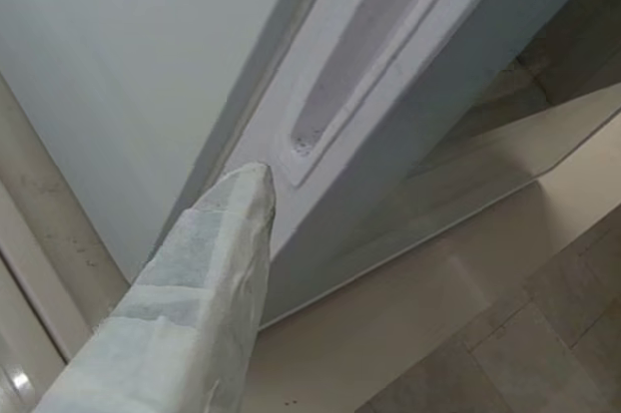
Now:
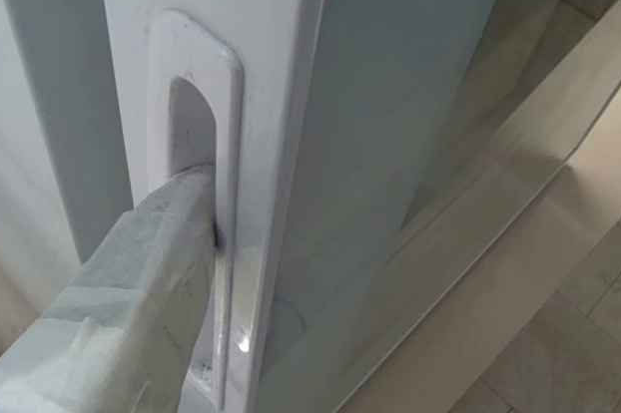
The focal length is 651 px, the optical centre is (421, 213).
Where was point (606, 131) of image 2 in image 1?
[572, 162]
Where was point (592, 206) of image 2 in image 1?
[551, 221]
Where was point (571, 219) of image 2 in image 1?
[536, 228]
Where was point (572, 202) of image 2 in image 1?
[538, 213]
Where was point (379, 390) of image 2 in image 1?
[359, 328]
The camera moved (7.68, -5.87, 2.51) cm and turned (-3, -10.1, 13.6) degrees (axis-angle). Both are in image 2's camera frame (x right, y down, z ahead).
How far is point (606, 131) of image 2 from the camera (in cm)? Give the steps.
Match in image 1: (572, 162)
Lens distortion: small
Without the rotation = (572, 162) rotated by (3, 10.1, -13.6) degrees = (678, 73)
Parallax in x = 678 - 606 = 72 px
Pixels from centre = 678 - 421 = 257 px
Depth = (focal length * move right - pixels from centre * move ahead) / parallax = (651 * 7.68 - 257 * 2.51) / 72 = (4999.68 - 645.07) / 72 = 4354.61 / 72 = 60.5 cm
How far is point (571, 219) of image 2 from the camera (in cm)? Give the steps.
Match in image 1: (536, 228)
Lens distortion: small
Without the rotation = (536, 228) rotated by (3, 10.1, -13.6) degrees = (655, 151)
Parallax in x = 655 - 571 = 84 px
Pixels from centre = 655 - 421 = 234 px
Depth = (focal length * move right - pixels from centre * move ahead) / parallax = (651 * 7.68 - 234 * 2.51) / 84 = (4999.68 - 587.34) / 84 = 4412.34 / 84 = 52.5 cm
